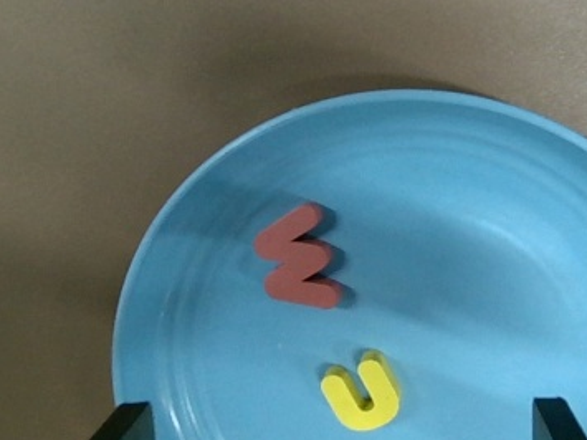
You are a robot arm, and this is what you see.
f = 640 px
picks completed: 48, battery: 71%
how far between the surface at (169,371) and the blue plate at (518,257)

125 millimeters

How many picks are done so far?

48 picks have been completed so far.

Guess how far the blue plate at (518,257) is from the lens.

201 millimeters

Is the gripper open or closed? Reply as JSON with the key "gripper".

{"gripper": "open"}

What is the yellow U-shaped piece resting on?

on the blue plate

Distance from the surface at (529,255) to the surface at (313,366)?

84 millimeters

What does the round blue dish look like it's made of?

It looks like it's made of plastic.

how far away is the surface at (298,15) from the camera in this shot

204 millimeters

